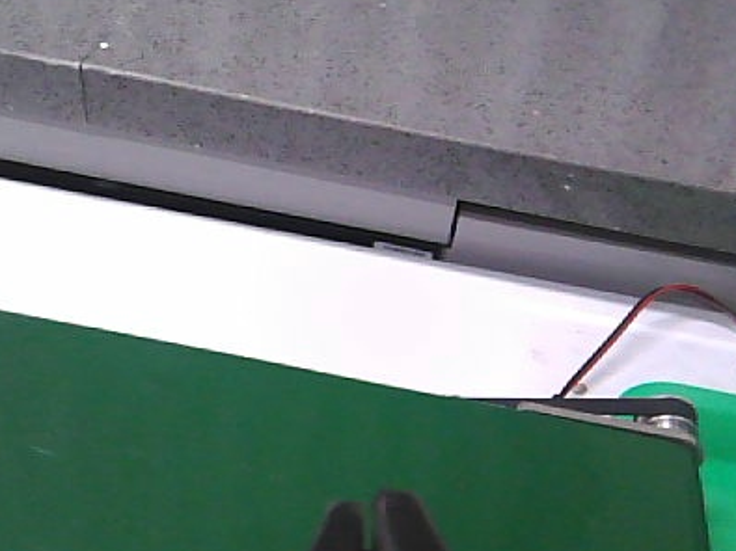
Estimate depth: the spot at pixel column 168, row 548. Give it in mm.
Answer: Close to 320 mm.
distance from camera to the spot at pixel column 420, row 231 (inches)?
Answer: The depth is 22.9 in.
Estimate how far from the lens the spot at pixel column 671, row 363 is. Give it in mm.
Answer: Approximately 529 mm.
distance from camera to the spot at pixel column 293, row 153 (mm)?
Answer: 540 mm, roughly.
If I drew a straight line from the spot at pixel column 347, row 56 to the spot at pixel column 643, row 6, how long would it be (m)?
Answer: Roughly 0.260 m in a straight line.
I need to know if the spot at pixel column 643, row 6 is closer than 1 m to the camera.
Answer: Yes
